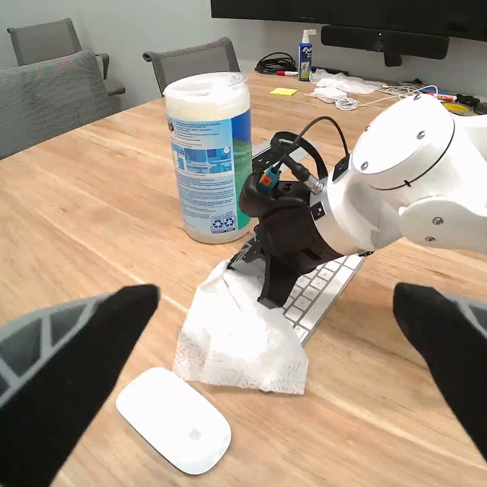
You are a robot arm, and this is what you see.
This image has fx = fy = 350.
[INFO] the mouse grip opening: 5.7 centimetres.
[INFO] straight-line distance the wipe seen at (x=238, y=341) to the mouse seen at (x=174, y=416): 9.3 centimetres.
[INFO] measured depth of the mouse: 28.1 centimetres.
